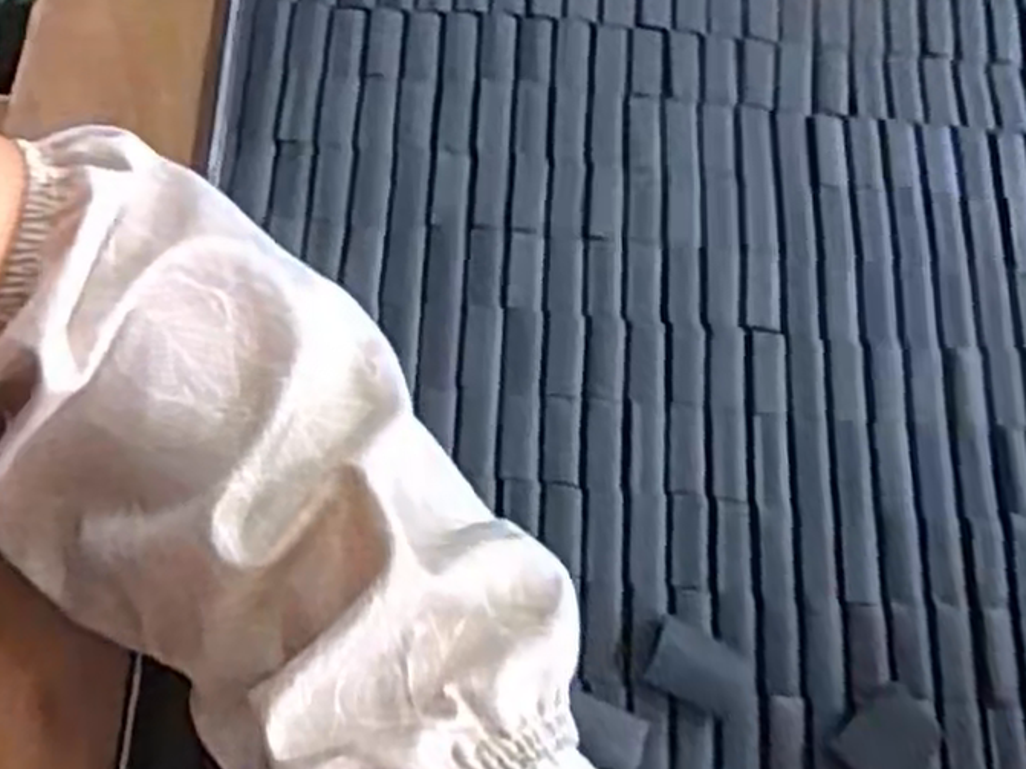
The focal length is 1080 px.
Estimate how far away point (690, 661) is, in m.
0.35
